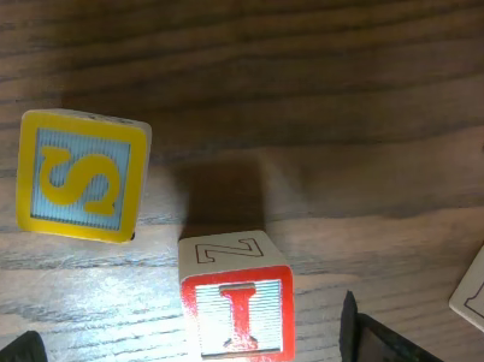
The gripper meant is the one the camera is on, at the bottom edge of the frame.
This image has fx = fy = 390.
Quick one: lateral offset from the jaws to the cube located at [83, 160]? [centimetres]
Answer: 2.5 cm left
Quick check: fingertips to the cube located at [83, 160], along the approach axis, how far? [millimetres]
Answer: around 20 mm
